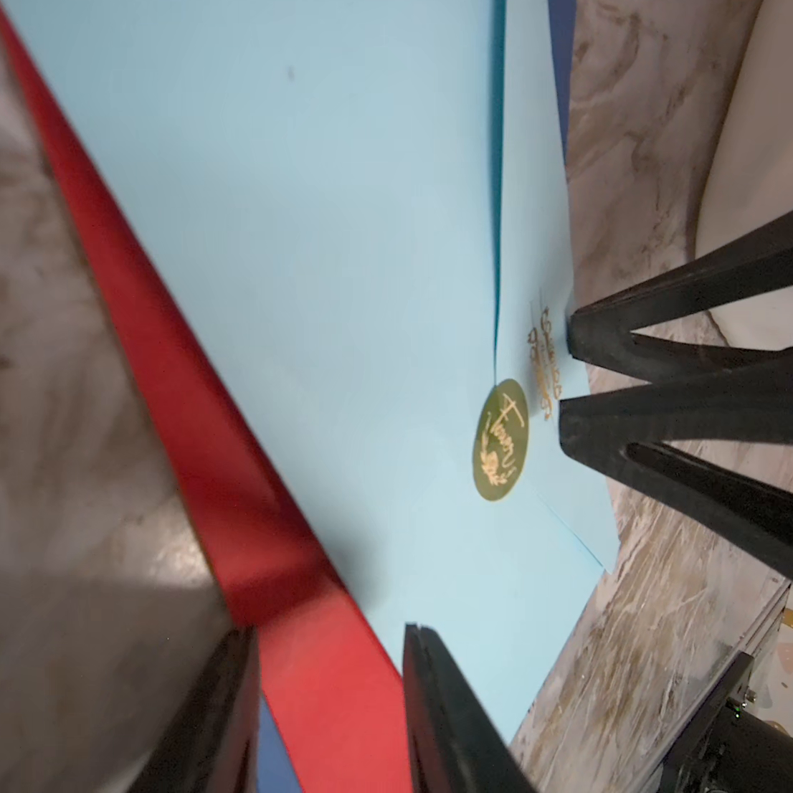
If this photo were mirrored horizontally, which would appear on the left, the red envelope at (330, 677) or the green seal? The green seal.
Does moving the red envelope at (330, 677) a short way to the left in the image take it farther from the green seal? Yes.
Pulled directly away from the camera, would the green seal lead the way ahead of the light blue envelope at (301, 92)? Yes.
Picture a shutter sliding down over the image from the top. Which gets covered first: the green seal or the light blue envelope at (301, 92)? The light blue envelope.
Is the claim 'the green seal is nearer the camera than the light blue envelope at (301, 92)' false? Yes.
